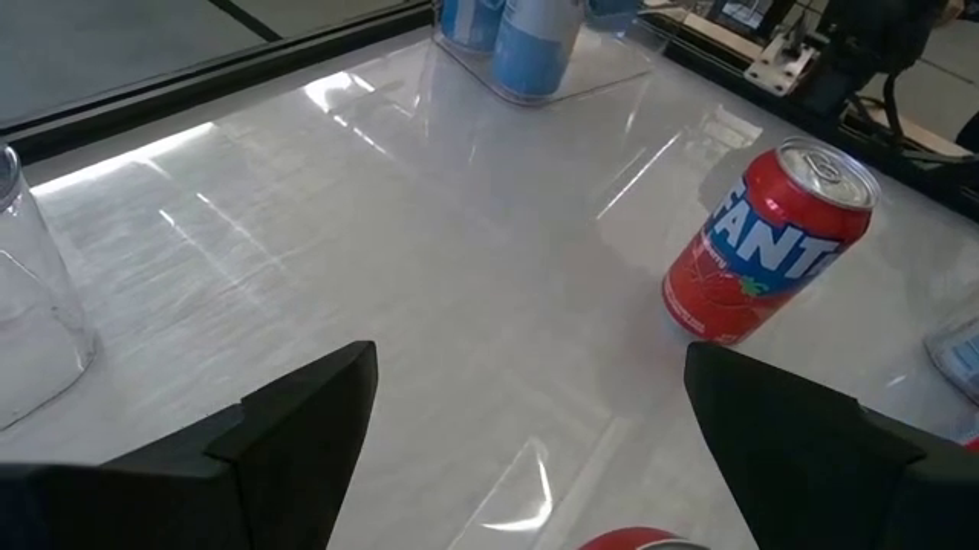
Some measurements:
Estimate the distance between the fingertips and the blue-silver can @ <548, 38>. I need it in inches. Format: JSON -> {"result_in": 14.4}
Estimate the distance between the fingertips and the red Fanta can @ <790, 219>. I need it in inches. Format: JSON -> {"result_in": 7.6}
